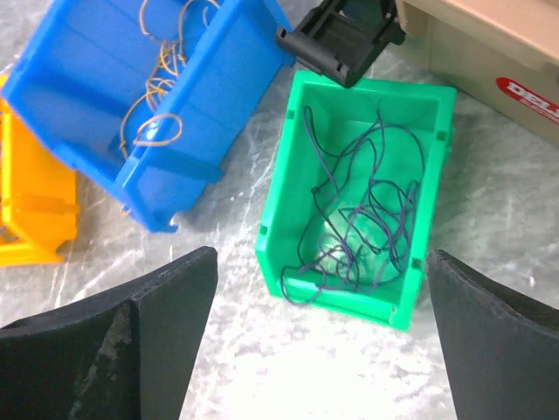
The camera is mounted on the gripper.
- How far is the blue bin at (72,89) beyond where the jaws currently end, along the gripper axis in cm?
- 22.5 centimetres
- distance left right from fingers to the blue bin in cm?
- Left: 23.8 centimetres
